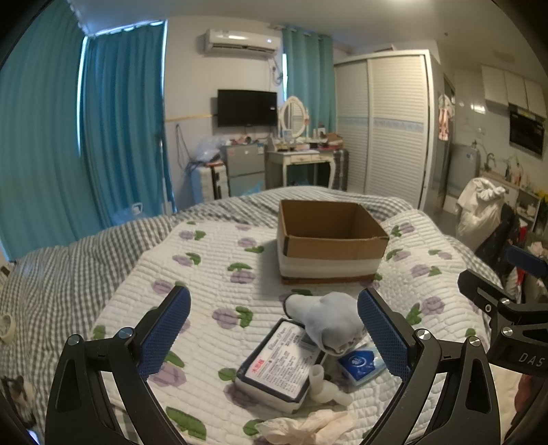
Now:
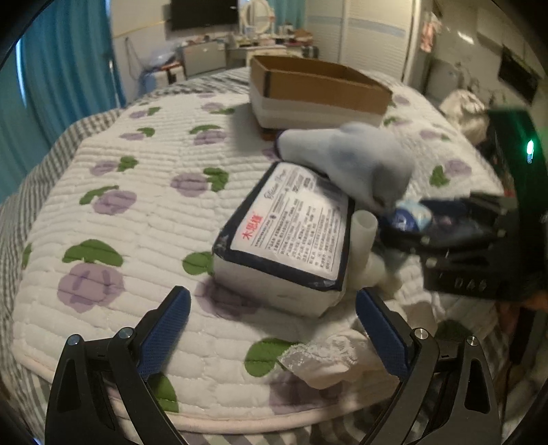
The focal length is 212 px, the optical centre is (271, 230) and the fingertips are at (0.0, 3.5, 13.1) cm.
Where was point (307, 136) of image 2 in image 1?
[301, 302]
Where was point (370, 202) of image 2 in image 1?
[326, 351]
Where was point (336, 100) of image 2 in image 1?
[338, 255]
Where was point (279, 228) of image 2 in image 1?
[272, 368]
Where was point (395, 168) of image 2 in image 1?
[339, 331]
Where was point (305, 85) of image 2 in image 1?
[314, 247]
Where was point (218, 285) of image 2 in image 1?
[236, 389]
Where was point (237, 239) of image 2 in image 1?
[248, 371]
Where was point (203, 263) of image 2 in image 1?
[230, 375]
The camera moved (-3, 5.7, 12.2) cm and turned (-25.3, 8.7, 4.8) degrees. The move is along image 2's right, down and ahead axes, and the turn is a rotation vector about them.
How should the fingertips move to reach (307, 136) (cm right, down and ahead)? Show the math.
Match in image 1: (301, 302)
Lens distortion: too large to triangulate
Depth by eye ≈ 17.3 cm
Right of the camera ≈ 3.2 cm
Down from the camera ≈ -8.3 cm
From the fingertips = (right, down, depth) - fingertips = (3.2, -8.3, 17.3) - (0.0, 3.5, 13.1) = (3.2, -11.8, 4.2) cm
Would the fingertips close on that exact spot? no
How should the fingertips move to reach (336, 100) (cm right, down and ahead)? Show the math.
Match in image 1: (338, 255)
Lens distortion: too large to triangulate
Depth by eye ≈ 25.1 cm
Right of the camera ≈ 9.2 cm
Down from the camera ≈ -18.5 cm
From the fingertips = (right, down, depth) - fingertips = (9.2, -18.5, 25.1) - (0.0, 3.5, 13.1) = (9.2, -22.0, 12.0) cm
Would the fingertips close on that exact spot? no
